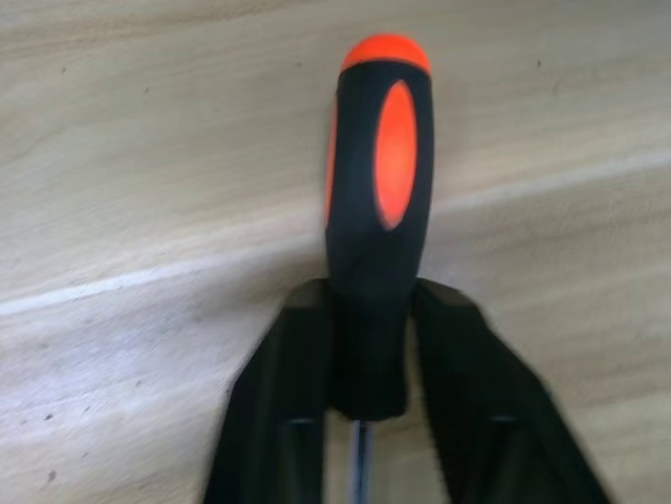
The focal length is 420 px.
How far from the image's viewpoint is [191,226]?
0.104 metres

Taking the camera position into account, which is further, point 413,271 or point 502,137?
point 502,137

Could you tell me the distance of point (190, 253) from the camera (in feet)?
0.342

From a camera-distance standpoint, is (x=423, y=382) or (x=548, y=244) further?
(x=548, y=244)

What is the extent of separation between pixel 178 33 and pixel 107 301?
2.92 inches

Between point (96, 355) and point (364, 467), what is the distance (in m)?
0.070

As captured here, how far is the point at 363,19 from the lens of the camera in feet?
0.364

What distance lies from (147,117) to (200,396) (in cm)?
7.3

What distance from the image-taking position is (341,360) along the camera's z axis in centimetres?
9.1

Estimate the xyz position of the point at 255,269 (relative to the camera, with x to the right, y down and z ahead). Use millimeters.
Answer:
(-20, 4, 105)

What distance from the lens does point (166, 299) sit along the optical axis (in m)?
0.103

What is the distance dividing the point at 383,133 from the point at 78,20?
94 mm

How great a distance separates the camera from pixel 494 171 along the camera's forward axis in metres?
0.108

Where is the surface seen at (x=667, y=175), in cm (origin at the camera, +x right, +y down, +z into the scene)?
(8.7, -2.0, 10.7)

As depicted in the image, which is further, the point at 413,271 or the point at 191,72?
the point at 191,72

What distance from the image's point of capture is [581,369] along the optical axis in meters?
0.101

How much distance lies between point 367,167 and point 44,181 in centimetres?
8.5

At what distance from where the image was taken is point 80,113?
0.108 metres

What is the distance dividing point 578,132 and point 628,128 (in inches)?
0.55

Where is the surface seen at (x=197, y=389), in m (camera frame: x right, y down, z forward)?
(-0.034, 0.033, 0.101)

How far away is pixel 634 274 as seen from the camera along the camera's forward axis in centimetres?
10.6
